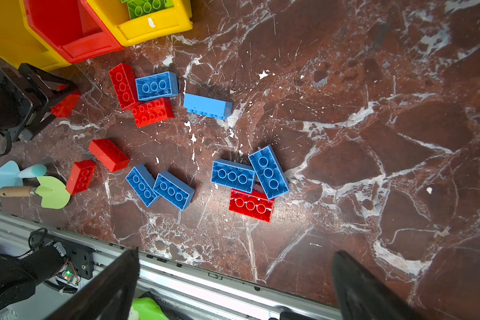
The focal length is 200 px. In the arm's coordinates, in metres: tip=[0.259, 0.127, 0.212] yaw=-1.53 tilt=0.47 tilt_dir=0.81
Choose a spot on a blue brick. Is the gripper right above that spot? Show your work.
Blue brick: at (263, 159)
Going straight down, the gripper lands at: (275, 167)
Offset right in the image ~ -0.017 m
Offset up in the image ~ 0.009 m
Image right, in the arm's axes = (cos(yaw), sin(yaw)) = (cos(-1.53), sin(-1.53)) = (0.041, -0.999)
Image up, in the arm's axes = (-sin(yaw), cos(yaw)) = (0.999, 0.041)
Move = offset right * image right + offset up * image up = -0.017 * (0.041, -0.999) + 0.009 * (0.999, 0.041) = (0.008, 0.017) m
New position = tip + move = (0.259, 0.127) + (0.008, 0.017) = (0.267, 0.144) m
Distance to move = sqrt(0.008**2 + 0.017**2) = 0.019 m
Lined up (within 0.02 m)? 0.019 < 0.02, so yes
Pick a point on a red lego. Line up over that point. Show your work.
Red lego: at (253, 205)
Going straight down, the gripper lands at: (275, 167)
Offset right in the image ~ -0.029 m
Offset up in the image ~ -0.056 m
Image right, in the arm's axes = (cos(yaw), sin(yaw)) = (cos(-1.53), sin(-1.53)) = (0.041, -0.999)
Image up, in the arm's axes = (-sin(yaw), cos(yaw)) = (0.999, 0.041)
Move = offset right * image right + offset up * image up = -0.029 * (0.041, -0.999) + (-0.056) * (0.999, 0.041) = (-0.057, 0.027) m
New position = tip + move = (0.259, 0.127) + (-0.057, 0.027) = (0.202, 0.154) m
Distance to move = sqrt((-0.057)**2 + 0.027**2) = 0.063 m
Lined up before the move (within 0.02 m)? 0.063 >= 0.02, so no
